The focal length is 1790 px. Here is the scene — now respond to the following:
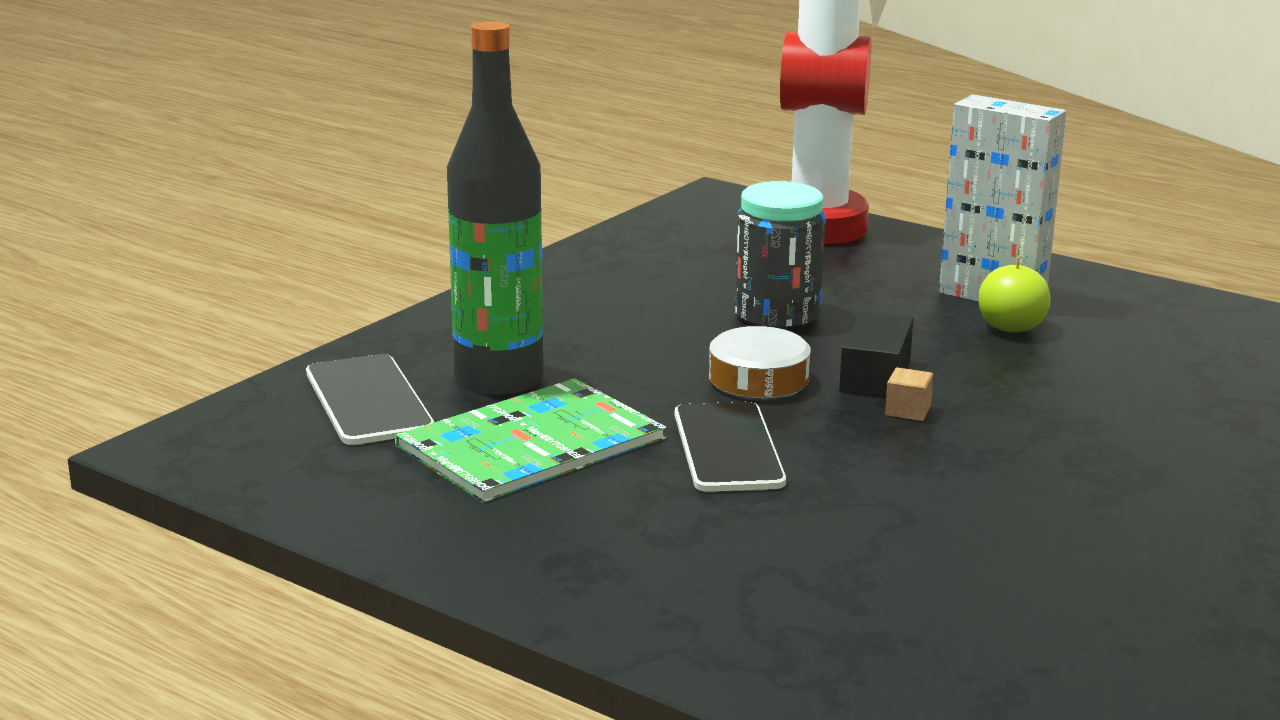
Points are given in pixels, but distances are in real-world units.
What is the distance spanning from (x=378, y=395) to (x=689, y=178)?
2.762 m

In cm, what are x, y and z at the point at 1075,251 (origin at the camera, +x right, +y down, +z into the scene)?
(90.9, -22.7, 373.5)

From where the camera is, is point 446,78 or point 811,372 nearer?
point 811,372

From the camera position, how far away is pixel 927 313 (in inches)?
65.49

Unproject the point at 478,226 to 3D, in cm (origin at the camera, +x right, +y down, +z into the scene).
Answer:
(-12.9, -10.7, 143.2)

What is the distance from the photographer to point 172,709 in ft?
7.201

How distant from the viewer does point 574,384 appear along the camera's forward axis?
4.873 ft

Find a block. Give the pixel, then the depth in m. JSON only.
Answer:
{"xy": [874, 352], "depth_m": 1.477}

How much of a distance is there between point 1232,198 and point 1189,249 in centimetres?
39.5

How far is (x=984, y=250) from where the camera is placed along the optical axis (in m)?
1.669

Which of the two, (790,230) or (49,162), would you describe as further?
(49,162)

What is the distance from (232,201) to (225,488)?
108.69 inches

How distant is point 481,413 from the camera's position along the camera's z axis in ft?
4.698

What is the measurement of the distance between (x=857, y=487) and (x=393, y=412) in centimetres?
37.7

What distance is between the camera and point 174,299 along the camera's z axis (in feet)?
11.297

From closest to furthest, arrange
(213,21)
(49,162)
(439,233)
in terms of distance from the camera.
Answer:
(439,233)
(49,162)
(213,21)

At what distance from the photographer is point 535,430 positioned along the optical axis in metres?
1.404

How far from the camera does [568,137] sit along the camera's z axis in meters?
4.471
